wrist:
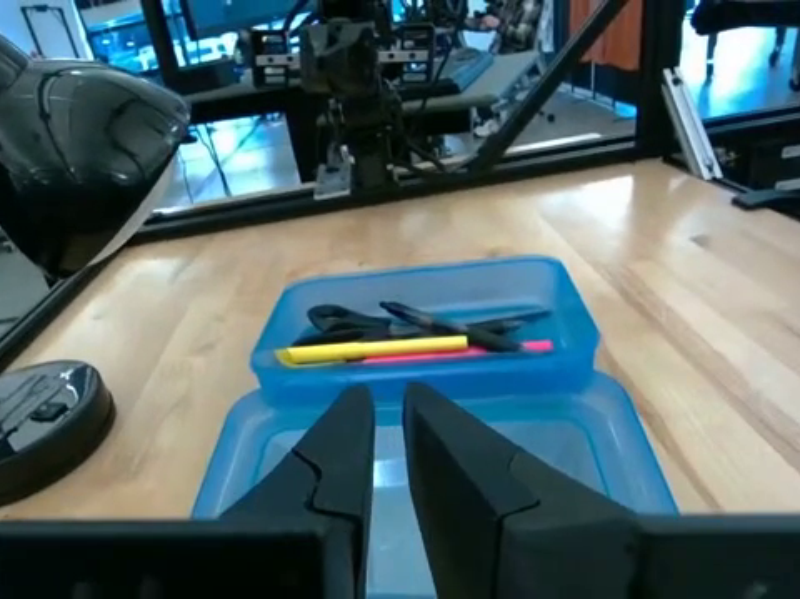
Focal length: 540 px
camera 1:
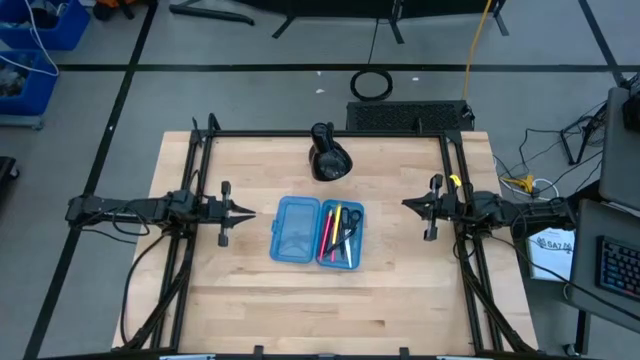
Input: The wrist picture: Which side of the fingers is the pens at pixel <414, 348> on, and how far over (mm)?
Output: Right: 43 mm
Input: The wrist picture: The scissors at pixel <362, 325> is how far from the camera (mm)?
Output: 412 mm
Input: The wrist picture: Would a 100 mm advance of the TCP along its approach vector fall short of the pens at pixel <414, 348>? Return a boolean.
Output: True
